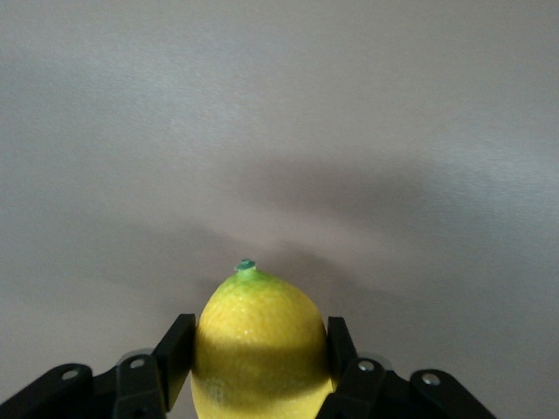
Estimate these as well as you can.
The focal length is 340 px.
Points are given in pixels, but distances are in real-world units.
The estimated distance from point (3, 230) to point (162, 79) is 137 mm.
The range from the camera to the yellow lemon at (258, 346) is 128 mm.
Point (3, 230) is at a depth of 208 mm.
The distance from point (286, 366) to the yellow lemon at (258, 346) is 13 mm.
From point (307, 157) to point (465, 261) it is 112 mm.
